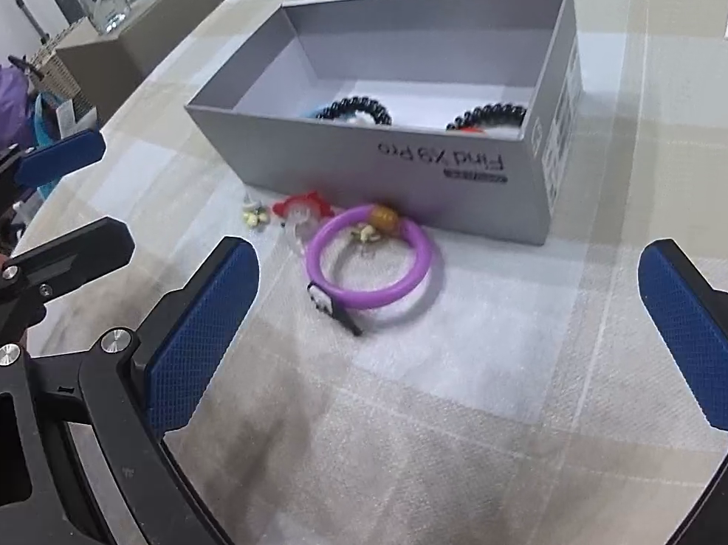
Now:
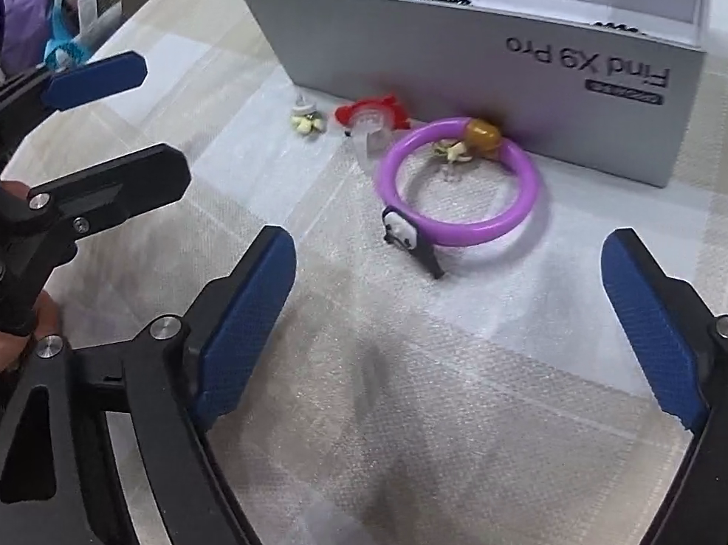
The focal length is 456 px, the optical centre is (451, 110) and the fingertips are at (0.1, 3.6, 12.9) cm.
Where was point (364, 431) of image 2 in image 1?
[307, 460]
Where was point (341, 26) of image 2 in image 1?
[268, 140]
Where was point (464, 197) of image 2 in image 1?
[377, 269]
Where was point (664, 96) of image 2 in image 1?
[507, 176]
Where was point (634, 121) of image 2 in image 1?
[498, 196]
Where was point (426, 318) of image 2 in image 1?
[350, 367]
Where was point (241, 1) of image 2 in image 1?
[190, 119]
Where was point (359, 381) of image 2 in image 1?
[300, 420]
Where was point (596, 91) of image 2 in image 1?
[453, 177]
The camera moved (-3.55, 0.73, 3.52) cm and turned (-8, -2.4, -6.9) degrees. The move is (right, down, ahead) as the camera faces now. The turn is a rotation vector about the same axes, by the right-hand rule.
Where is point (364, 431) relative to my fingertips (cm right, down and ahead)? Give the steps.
Match in image 1: (307, 460)
Lens distortion: too large to triangulate
Estimated depth ≈ 11.0 cm
Right of the camera ≈ -2.6 cm
Down from the camera ≈ 9.7 cm
Offset = (right, down, depth) − fingertips = (-2.6, 9.7, 11.0) − (0.1, 3.6, 12.9) = (-2.7, 6.1, -1.9) cm
Between the fingers? no
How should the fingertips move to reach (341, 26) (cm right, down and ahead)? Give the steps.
Match in image 1: (268, 140)
Lens distortion: too large to triangulate
Estimated depth ≈ 16.4 cm
Right of the camera ≈ -4.1 cm
Down from the camera ≈ -3.1 cm
Offset = (right, down, depth) − fingertips = (-4.1, -3.1, 16.4) − (0.1, 3.6, 12.9) = (-4.2, -6.7, 3.5) cm
Between the fingers? no
